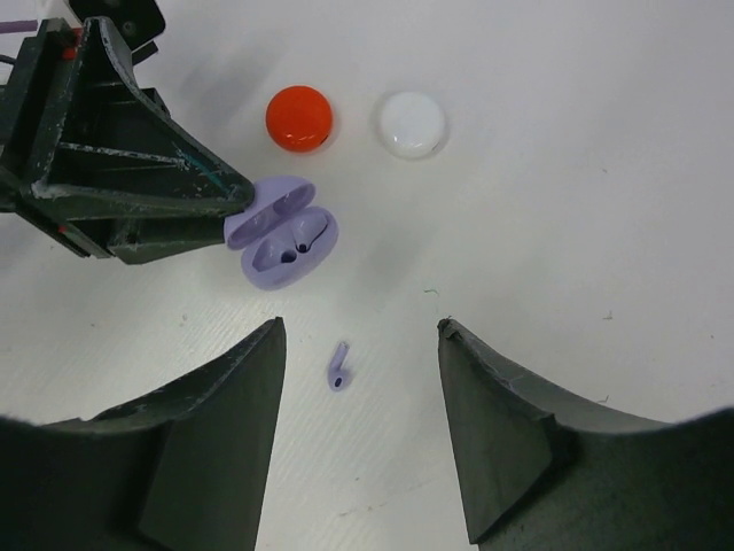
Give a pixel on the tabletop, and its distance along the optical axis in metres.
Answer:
(596, 172), 0.326 metres

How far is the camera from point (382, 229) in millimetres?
325

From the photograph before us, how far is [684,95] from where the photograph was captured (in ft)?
1.093

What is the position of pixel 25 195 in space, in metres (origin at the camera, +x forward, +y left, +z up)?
(0.170, 0.131, 0.031)

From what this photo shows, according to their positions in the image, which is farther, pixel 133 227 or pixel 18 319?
pixel 18 319

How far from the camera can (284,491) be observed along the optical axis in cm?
30.0

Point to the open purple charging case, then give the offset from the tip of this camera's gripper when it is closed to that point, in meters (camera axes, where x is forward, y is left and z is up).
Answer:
(281, 245), offset (0.051, 0.036, 0.031)

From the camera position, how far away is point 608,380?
30.5 cm

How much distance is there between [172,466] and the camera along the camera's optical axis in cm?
6.3

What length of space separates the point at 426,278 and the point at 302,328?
95 mm

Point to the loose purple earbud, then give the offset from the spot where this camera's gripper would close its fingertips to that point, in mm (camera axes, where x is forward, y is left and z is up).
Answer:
(337, 365), offset (161, 18, -44)

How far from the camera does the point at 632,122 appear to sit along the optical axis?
331 millimetres

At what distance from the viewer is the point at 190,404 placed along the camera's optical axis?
0.079m

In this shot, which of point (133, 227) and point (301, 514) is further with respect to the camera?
point (301, 514)

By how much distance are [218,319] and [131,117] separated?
0.156 m

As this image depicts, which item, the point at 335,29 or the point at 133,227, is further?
the point at 335,29

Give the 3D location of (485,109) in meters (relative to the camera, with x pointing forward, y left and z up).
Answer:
(0.336, -0.090, 0.126)

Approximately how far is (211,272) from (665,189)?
1.101 ft

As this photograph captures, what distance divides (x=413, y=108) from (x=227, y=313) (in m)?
0.197

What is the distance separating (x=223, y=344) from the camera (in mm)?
316
